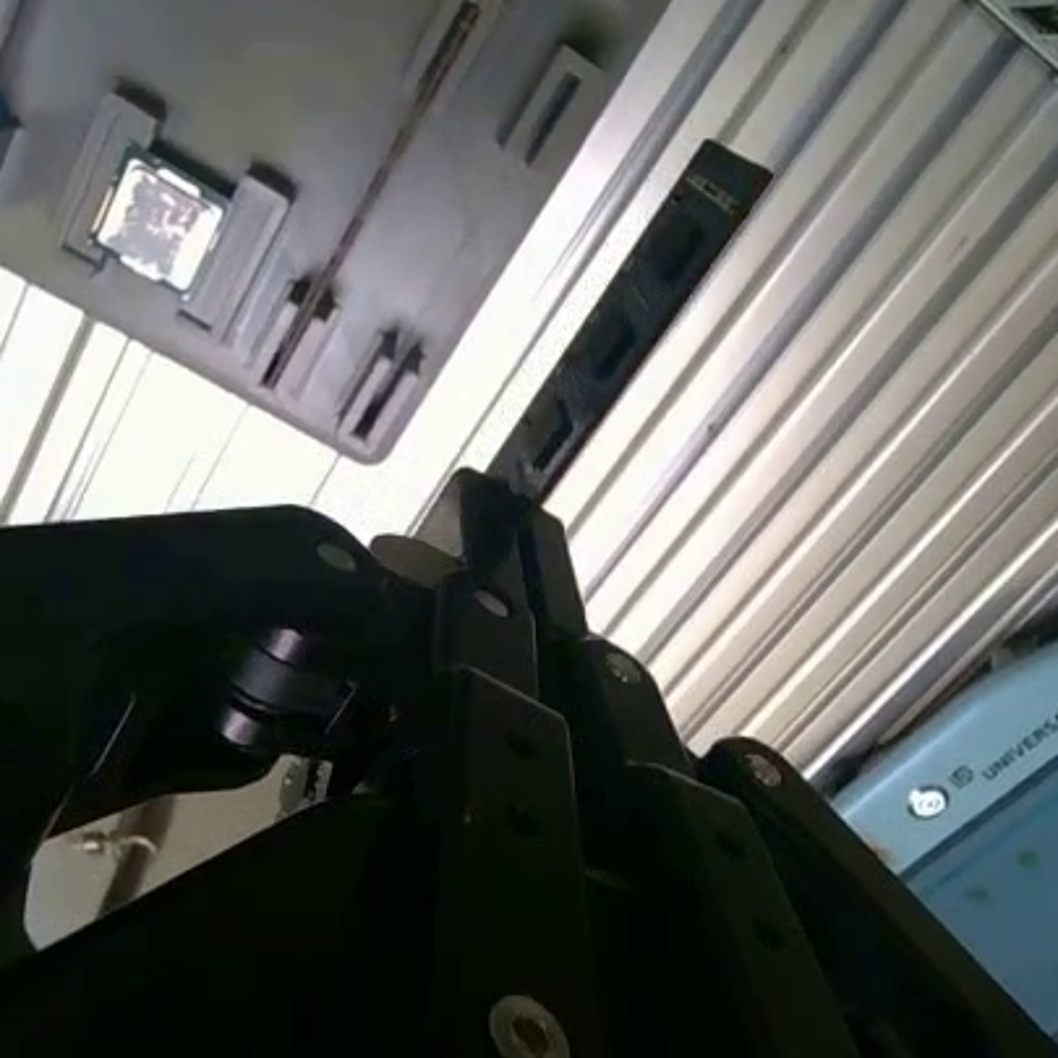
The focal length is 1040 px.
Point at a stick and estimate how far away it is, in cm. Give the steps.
Pixel: (638, 301)
Edges: (520, 487), (739, 158)
Apparent span = √((739 − 520)² + (487 − 158)²) = 395 px
Real span ≈ 5.5 cm
Depth = focal length × real span / apparent span = 1040 × 5.5 / 395 = 14.5 cm
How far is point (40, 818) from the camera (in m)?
0.07
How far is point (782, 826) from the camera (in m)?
0.11
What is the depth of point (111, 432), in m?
0.39
